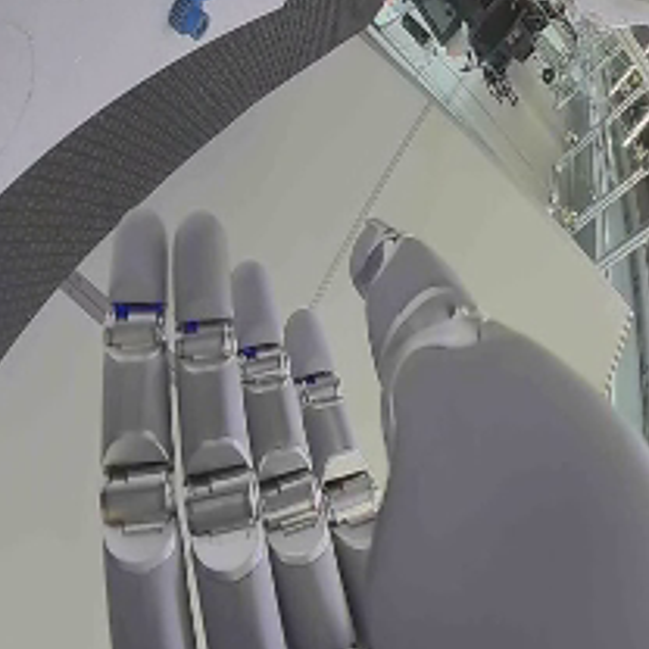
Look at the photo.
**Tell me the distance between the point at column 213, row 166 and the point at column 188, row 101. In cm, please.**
77.2

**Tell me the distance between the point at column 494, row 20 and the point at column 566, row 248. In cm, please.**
97.1

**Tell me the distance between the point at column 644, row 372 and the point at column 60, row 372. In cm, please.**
288.7

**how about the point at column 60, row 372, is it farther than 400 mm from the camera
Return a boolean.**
True

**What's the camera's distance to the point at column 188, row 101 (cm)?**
36.7

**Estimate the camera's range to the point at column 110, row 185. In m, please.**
0.331

